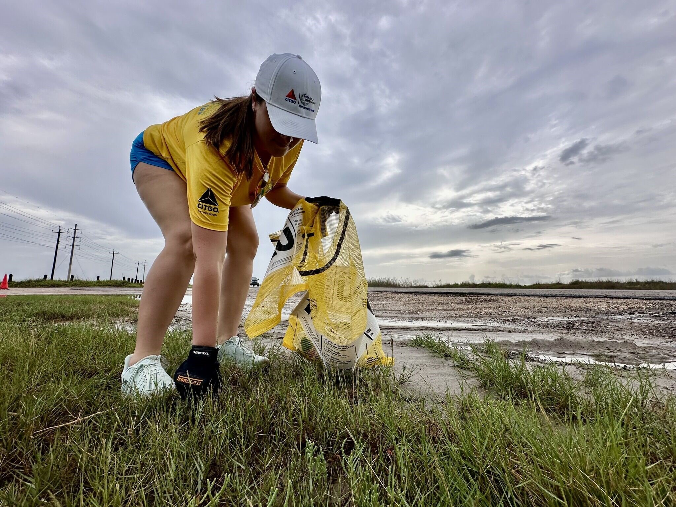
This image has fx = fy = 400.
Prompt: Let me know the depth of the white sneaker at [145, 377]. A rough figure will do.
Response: 1.2 metres

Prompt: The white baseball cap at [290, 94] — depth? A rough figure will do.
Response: 1.2 metres

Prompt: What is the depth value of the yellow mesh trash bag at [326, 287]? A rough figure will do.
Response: 1.3 metres

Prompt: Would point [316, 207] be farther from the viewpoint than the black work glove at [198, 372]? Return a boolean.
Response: true

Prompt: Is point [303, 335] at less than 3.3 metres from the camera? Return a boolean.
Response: true

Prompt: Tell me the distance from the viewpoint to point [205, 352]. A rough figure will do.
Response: 1.2 metres

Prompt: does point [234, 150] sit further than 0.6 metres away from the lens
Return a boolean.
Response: true

